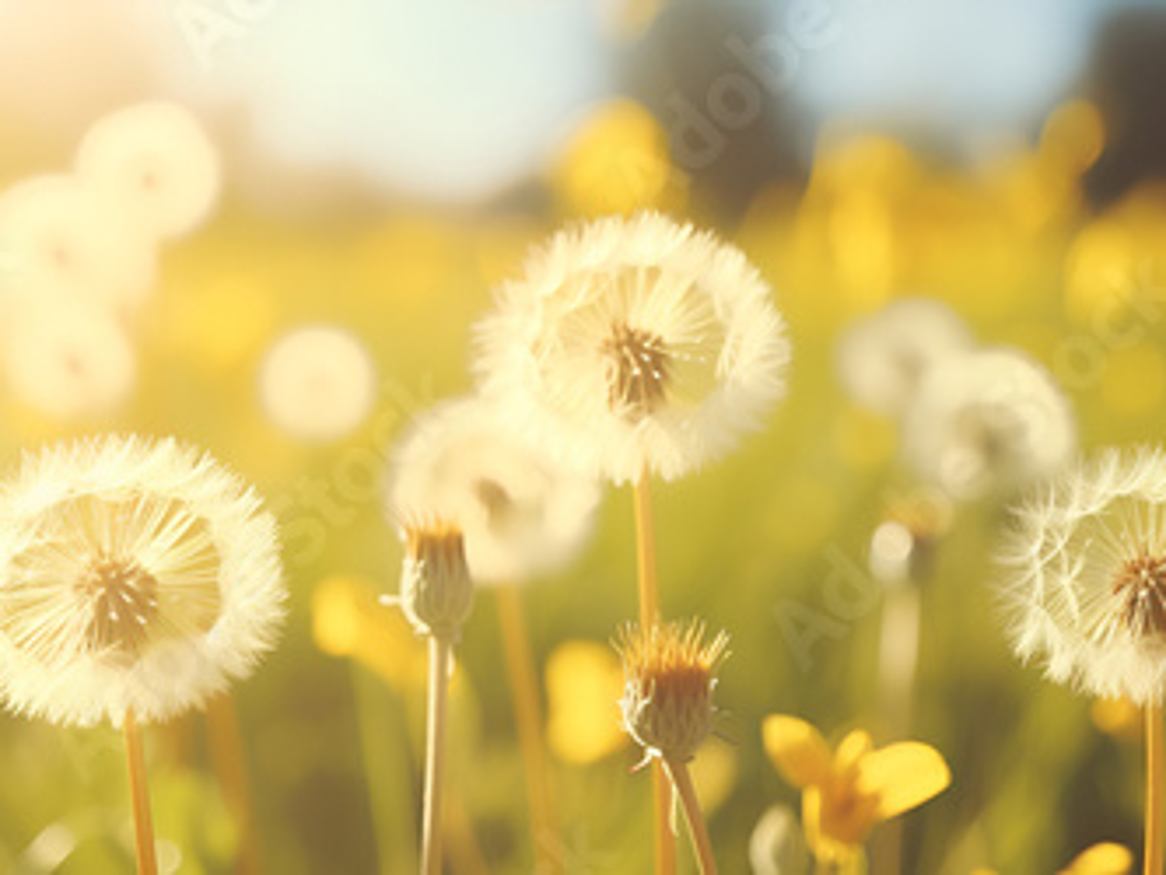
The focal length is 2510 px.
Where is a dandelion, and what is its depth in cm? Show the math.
Pixel: (635, 348)
Edges: (477, 348), (786, 348)
Size in pixels = 786 - 477 = 309 px
Real size ≈ 4.5 cm
Depth = focal length × real size / size in pixels = 2510 × 4.5 / 309 = 36.6 cm
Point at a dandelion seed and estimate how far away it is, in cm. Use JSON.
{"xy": [113, 582], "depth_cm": 34.8}
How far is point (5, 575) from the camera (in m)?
0.36
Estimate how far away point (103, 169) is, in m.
0.48
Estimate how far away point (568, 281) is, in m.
0.38
